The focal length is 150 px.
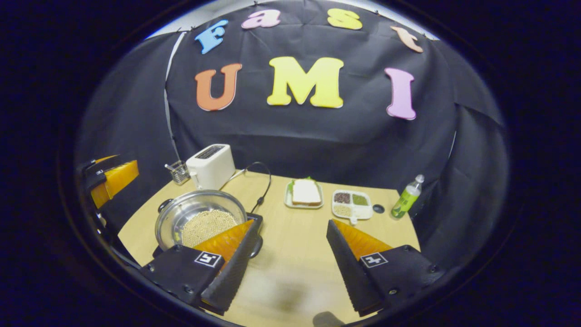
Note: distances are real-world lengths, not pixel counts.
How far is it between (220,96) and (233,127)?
0.216 metres

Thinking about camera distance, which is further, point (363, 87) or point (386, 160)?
point (386, 160)

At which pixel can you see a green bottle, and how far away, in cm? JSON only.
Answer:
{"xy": [406, 197], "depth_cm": 37.6}

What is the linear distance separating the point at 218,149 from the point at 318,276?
2.223 ft

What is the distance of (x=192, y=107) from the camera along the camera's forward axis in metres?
0.655

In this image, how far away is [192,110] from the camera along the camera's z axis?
664mm

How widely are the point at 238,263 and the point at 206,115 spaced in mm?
854

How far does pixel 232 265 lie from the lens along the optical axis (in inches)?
2.53

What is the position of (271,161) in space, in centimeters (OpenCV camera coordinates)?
(-10.9, -3.6, 78.5)

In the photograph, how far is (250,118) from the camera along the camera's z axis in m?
0.680

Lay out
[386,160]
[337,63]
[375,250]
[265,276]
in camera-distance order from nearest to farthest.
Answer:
[375,250] < [265,276] < [337,63] < [386,160]

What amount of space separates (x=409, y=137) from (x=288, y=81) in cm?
69.2

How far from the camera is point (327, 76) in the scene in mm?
543

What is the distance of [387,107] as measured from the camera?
53.6cm

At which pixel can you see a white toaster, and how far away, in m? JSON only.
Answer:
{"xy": [210, 165], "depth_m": 0.499}

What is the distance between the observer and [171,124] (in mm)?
698

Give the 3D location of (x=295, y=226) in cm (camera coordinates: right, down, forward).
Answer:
(1.2, 22.3, 44.7)

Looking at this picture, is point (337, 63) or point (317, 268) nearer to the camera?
point (317, 268)

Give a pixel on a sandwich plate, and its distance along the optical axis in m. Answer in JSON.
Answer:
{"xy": [304, 193], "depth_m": 0.549}

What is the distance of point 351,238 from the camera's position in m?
0.099

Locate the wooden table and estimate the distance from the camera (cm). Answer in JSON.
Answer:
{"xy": [392, 232], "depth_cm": 38.0}

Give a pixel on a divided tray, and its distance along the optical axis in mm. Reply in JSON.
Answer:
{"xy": [352, 204], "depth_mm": 518}

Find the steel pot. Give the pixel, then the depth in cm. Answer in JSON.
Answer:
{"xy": [199, 218], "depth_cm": 32.4}
